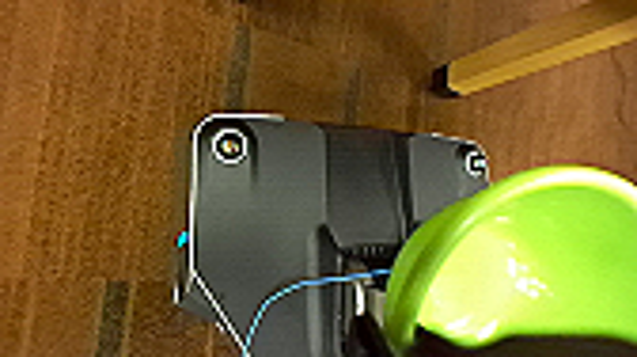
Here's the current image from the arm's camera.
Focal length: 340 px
Input: In three-dimensional space, how far apart are the point at [176, 17] and the point at [20, 81]? Roughly is fine.
Output: 339 mm
Input: In three-dimensional space, how far apart are the point at [214, 260] and the point at [627, 150]? Roughly is fine.
Output: 1887 mm
Input: In three-dimensional space, how far apart are the point at [108, 77] and the point at [479, 20]? Roughly is fine.
Output: 1153 mm
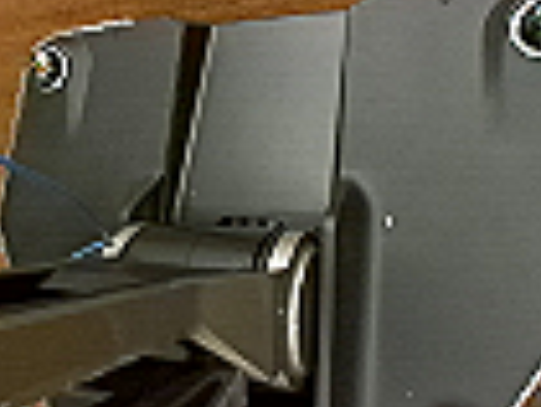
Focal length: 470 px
Input: In three-dimensional space, how far apart are the point at [389, 121] and the point at [249, 203]? Roughly is fine.
Output: 168 mm
Input: In three-dimensional space, how far apart are the point at [224, 224] and the point at [28, 368]? Roughly is fine.
Output: 322 mm
Input: In three-dimensional space, how far apart are the point at [151, 188] and the point at [69, 342]? Roughly is fine.
Output: 342 mm
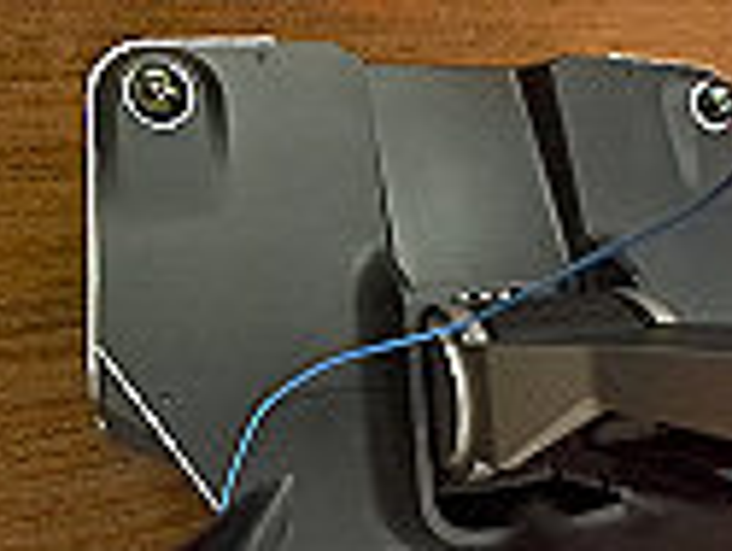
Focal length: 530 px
Input: In three-dimensional space, how far apart are the point at [447, 342] and the point at [225, 460]? Roughly is fine.
Output: 181 mm
Input: In three-dimensional space, how far apart are the point at [658, 155] and the point at [547, 243]? Roughly is fine.
Output: 158 mm
Input: In three-dimensional space, how far apart are the point at [342, 84] and the point at [14, 342]? Roughly is fine.
Output: 504 mm
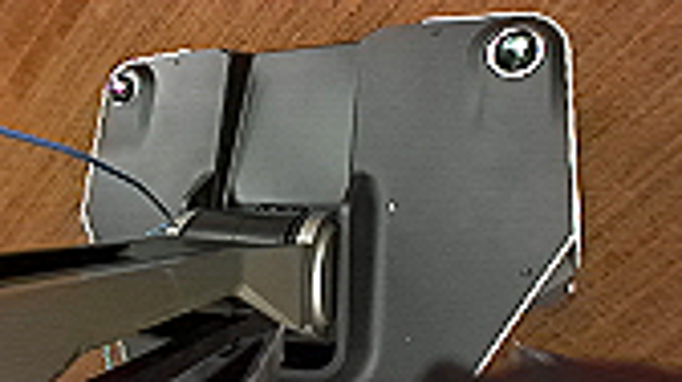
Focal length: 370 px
Input: In three-dimensional space, how far apart are the point at [75, 83] and the point at [399, 54]? Roughly is fine.
Output: 934 mm
Input: In three-dimensional space, how far apart are the point at [282, 115] and the point at [570, 355]? Roughly is fine.
Output: 592 mm
Input: In three-dimensional space, how far apart are the point at [294, 270] and the point at [663, 152]? Roughly is fine.
Output: 614 mm
